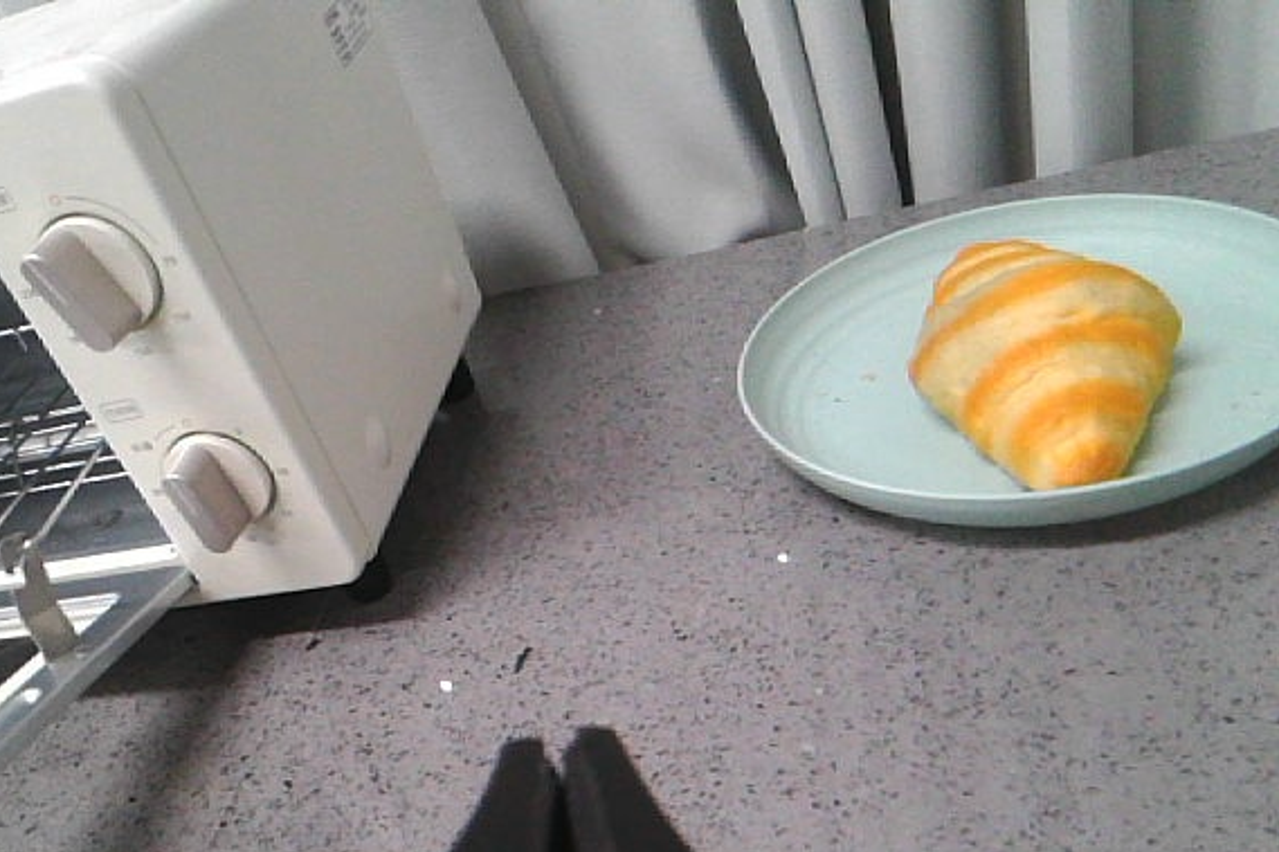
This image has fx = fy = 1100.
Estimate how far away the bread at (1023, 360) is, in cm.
34.0
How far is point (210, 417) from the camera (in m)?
0.348
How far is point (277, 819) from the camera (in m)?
0.344
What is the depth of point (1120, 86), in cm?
50.8
